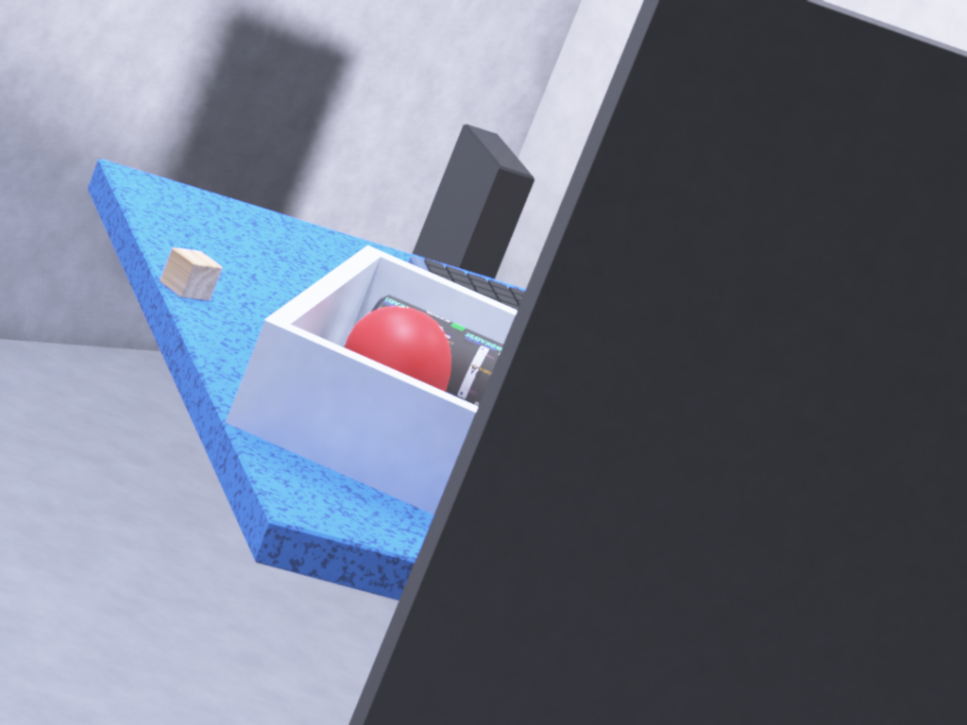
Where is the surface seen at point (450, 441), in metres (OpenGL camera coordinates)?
(-0.021, -0.051, -2.199)

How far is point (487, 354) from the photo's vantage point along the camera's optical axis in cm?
234.9

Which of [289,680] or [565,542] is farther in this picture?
[289,680]

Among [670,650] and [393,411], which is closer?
[670,650]

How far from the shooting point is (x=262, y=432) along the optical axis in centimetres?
222.2

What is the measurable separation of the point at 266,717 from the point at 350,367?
203.4 centimetres

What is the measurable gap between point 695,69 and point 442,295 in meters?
0.78

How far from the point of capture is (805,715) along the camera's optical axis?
6.131 feet

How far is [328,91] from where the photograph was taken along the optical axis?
17.817 feet

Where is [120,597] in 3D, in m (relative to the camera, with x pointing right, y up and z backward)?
(-0.469, -0.303, -4.372)

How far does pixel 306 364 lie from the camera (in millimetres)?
2207

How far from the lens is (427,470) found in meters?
2.21

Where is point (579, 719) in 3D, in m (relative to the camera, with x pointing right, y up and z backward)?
(0.052, -0.194, -1.834)

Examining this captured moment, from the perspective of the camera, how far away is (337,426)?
7.255ft

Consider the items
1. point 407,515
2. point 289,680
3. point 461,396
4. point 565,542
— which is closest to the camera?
point 565,542

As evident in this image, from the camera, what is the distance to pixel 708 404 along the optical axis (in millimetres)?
1785

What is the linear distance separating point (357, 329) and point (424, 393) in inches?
4.05

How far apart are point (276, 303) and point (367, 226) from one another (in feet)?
10.19

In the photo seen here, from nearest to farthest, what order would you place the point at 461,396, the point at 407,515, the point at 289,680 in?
the point at 407,515, the point at 461,396, the point at 289,680

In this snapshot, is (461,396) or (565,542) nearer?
(565,542)

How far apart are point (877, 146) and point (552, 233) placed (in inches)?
6.89

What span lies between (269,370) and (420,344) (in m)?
0.11

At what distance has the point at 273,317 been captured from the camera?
221.9cm
